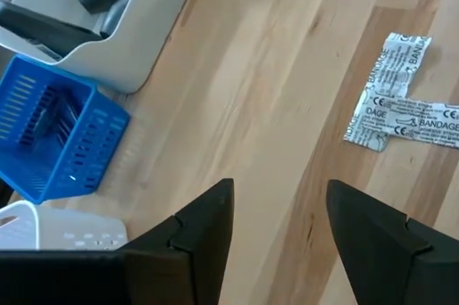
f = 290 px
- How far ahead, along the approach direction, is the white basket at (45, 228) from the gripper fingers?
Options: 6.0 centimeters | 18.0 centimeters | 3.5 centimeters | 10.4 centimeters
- 6.0 centimeters
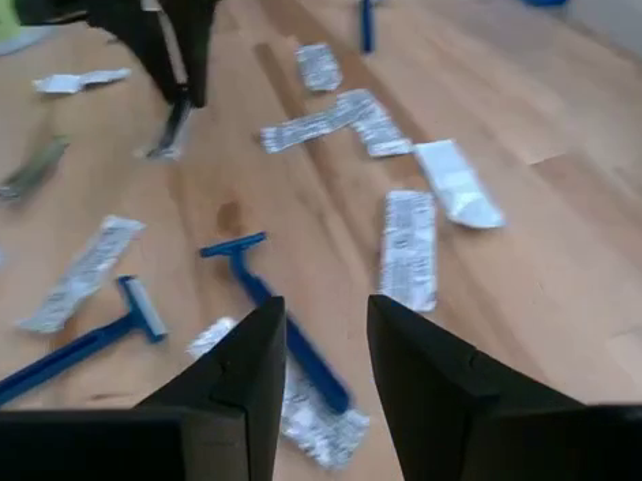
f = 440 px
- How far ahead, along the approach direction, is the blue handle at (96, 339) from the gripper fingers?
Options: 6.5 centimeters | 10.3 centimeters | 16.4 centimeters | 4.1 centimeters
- 10.3 centimeters
